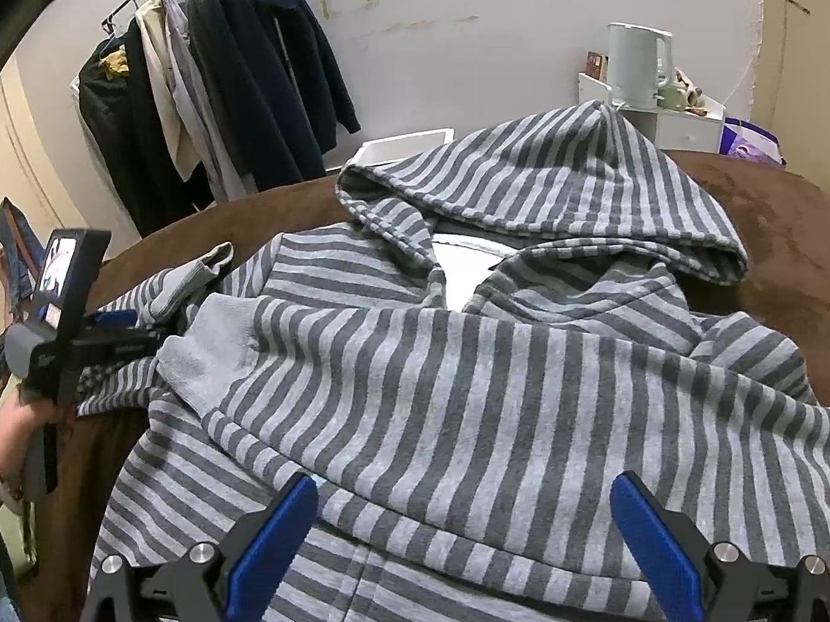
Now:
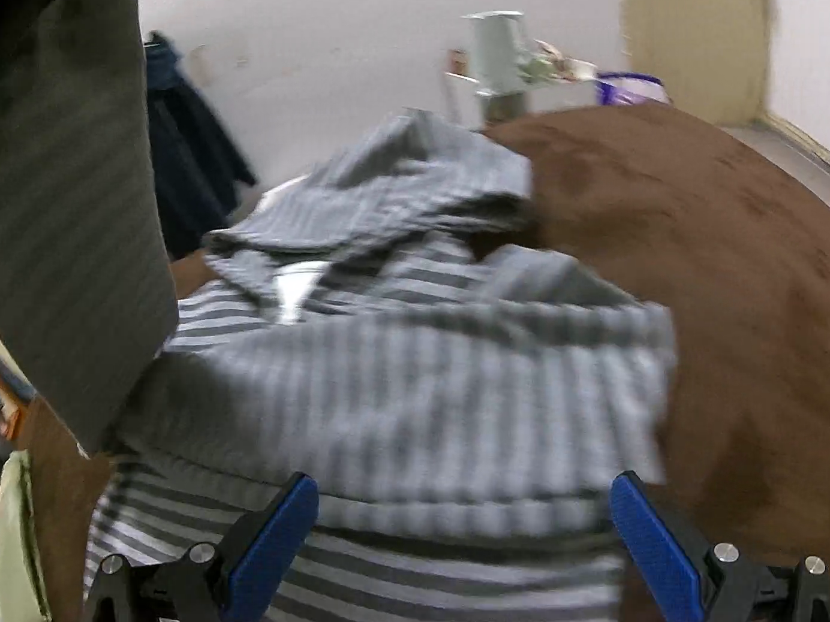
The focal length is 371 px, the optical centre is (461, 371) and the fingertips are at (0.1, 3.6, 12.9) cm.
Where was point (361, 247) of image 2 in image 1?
[565, 248]
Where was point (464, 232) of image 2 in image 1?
[679, 270]
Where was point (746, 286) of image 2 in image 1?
out of view
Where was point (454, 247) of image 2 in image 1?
[675, 286]
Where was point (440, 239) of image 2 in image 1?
[665, 273]
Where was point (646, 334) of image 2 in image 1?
[826, 438]
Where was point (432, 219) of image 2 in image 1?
[647, 243]
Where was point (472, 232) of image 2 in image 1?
[685, 273]
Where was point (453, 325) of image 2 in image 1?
[683, 381]
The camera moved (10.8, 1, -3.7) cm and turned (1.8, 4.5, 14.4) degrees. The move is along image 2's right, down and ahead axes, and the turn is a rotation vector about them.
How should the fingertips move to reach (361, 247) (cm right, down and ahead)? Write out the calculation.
Same point in image 1: (565, 248)
Lens distortion: too large to triangulate
Depth: about 26.5 cm
Right of the camera: about -7.6 cm
Down from the camera: about -9.4 cm
From the fingertips = (right, down, depth) - fingertips = (-7.6, -9.4, 26.5) - (0.1, 3.6, 12.9) = (-7.7, -13.0, 13.6) cm
Between the fingers? no
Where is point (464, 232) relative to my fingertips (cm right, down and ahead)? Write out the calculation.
Same point in image 1: (679, 270)
Lens distortion: too large to triangulate
Depth: about 25.9 cm
Right of the camera: about 0.2 cm
Down from the camera: about -10.2 cm
From the fingertips = (right, down, depth) - fingertips = (0.2, -10.2, 25.9) - (0.1, 3.6, 12.9) = (0.1, -13.8, 13.0) cm
Between the fingers? no
